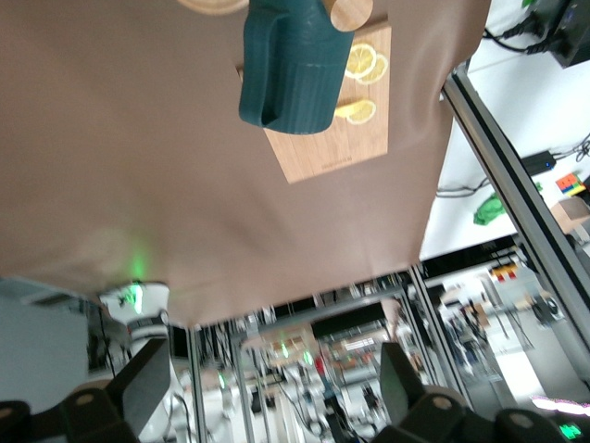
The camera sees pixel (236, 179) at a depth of 802 millimeters.
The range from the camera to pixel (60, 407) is 103 millimeters.
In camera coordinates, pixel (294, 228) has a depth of 1086 millimeters.
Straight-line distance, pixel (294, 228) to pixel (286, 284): 537 millimeters.
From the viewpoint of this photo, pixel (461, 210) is 1282 millimeters away.
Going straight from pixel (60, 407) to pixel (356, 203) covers 971 millimeters.
